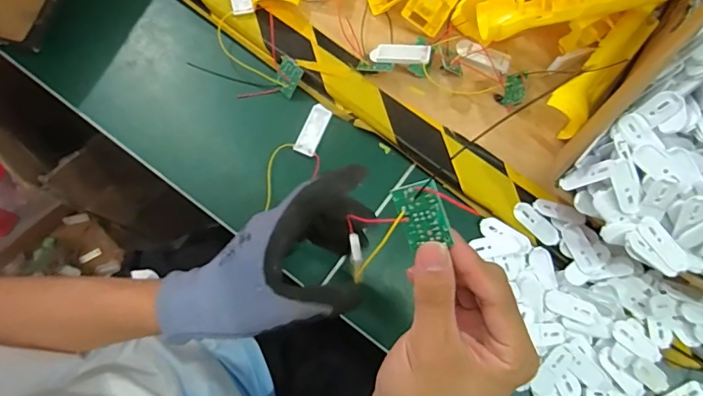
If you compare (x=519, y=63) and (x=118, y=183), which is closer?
(x=519, y=63)

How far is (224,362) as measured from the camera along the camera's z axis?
47.3 cm

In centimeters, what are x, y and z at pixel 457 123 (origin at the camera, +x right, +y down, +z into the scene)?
(10.6, -7.5, 45.9)

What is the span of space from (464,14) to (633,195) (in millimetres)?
233

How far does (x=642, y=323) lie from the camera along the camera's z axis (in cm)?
42.5

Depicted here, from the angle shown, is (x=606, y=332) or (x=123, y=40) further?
(x=123, y=40)

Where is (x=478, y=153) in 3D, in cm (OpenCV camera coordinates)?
(12.5, -4.4, 45.2)

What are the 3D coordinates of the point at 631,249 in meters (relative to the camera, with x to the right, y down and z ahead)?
(0.227, 0.042, 0.371)

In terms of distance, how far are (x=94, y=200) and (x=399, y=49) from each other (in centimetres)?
54.3

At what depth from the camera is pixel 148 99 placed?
18.14 inches

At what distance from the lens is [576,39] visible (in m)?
0.446

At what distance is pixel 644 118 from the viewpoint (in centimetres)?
36.7

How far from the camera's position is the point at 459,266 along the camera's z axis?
0.764 ft

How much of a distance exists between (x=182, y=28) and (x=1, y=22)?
152 millimetres

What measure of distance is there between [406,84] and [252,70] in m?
0.158

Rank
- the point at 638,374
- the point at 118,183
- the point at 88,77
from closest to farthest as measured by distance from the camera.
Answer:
the point at 638,374 → the point at 88,77 → the point at 118,183

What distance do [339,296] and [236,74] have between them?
27.2 centimetres

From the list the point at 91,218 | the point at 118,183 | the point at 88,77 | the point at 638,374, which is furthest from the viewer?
the point at 91,218

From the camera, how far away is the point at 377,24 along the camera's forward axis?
0.479 meters

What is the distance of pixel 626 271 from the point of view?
423 millimetres

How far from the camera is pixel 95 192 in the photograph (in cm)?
70.6

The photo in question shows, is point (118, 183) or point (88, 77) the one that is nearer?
point (88, 77)

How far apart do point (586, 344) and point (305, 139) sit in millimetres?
325
